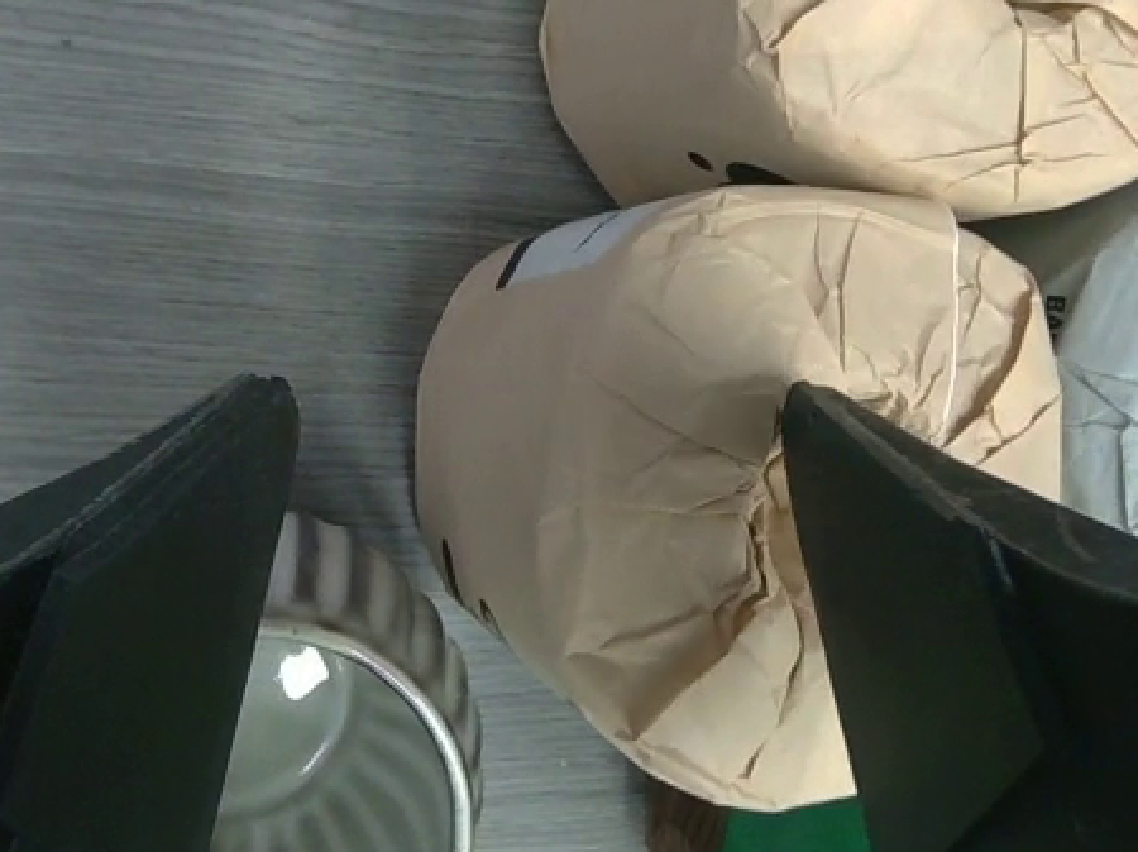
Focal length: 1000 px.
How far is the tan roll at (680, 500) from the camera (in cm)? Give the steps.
Physical size ~ 9.4 cm
Opposite edges: (552, 686), (891, 198)
Size in pixels = sqrt((891 - 552)**2 + (686 - 198)**2) = 594 px
Distance = focal length * physical size / size in pixels = 1000 * 9.4 / 594 = 15.8 cm
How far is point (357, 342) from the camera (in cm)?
24.8
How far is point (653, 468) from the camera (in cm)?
14.5
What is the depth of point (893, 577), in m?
0.102
